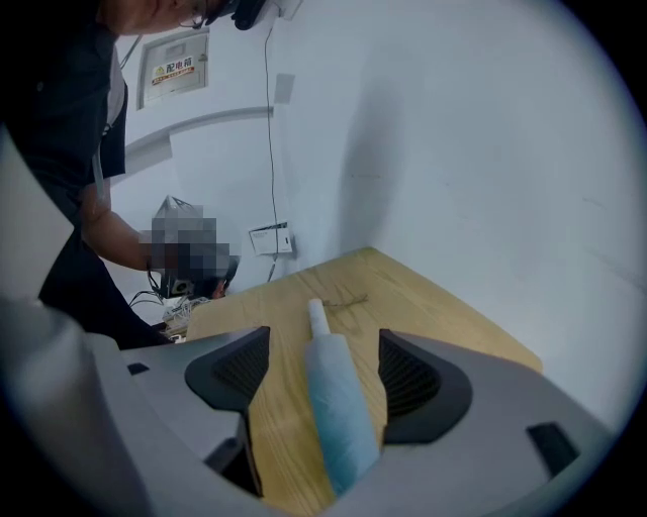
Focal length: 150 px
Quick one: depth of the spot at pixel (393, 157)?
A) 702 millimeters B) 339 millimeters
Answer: B
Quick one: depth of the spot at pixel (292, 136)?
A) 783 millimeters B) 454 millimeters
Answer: A
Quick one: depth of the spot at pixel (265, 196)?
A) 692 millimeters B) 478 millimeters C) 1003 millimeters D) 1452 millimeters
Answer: C
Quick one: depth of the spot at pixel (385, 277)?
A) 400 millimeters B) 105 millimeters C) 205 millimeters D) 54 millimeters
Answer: A
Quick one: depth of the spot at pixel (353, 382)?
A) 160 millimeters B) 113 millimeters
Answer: A
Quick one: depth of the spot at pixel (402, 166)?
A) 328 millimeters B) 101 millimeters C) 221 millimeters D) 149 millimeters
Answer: A
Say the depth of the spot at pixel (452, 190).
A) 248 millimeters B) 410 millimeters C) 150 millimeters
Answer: A
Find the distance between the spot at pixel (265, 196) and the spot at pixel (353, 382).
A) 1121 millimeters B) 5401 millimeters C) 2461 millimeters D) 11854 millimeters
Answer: A
